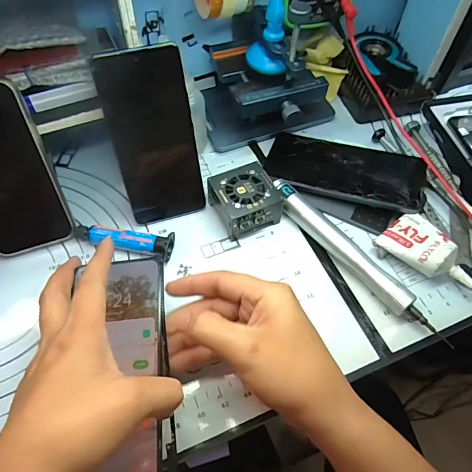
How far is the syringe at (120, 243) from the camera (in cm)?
37.9
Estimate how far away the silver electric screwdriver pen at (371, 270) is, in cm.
37.3
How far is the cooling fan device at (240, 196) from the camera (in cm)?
39.4
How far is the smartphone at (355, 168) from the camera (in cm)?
42.2
